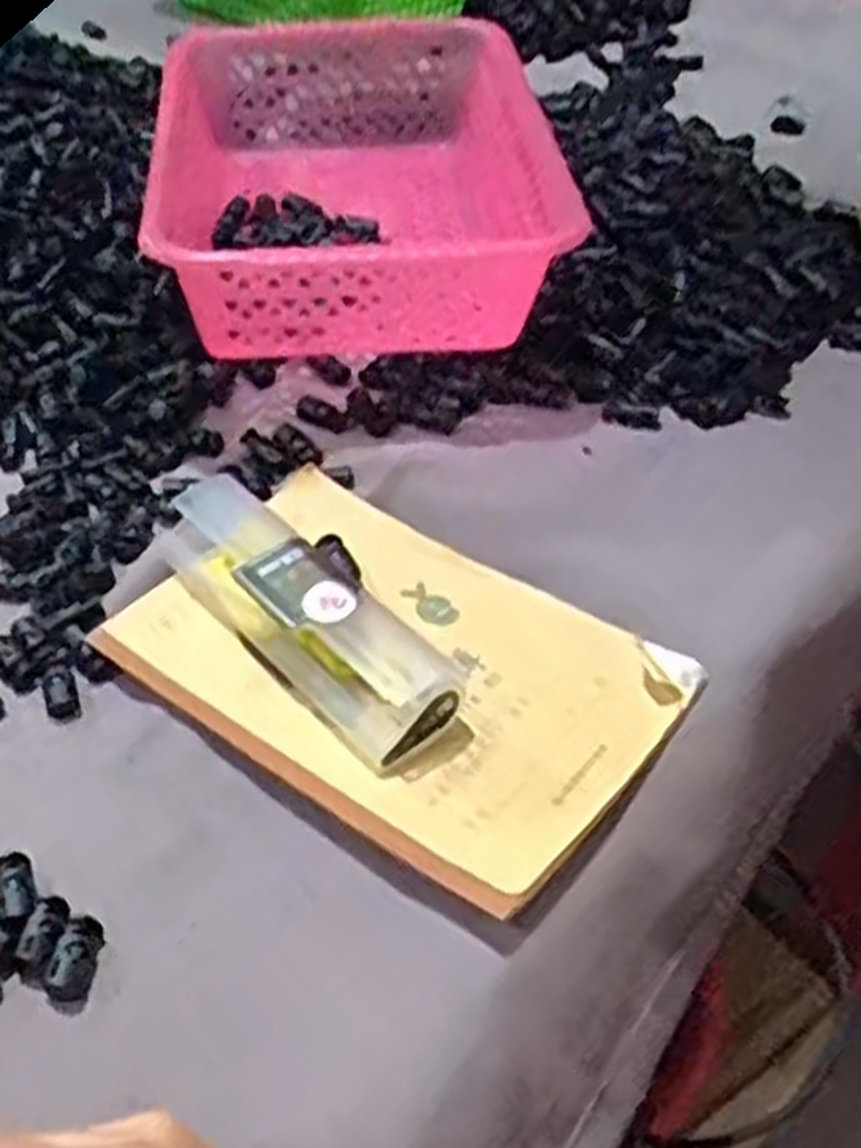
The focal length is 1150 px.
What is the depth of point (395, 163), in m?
0.607
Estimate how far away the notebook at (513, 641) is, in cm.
46.7
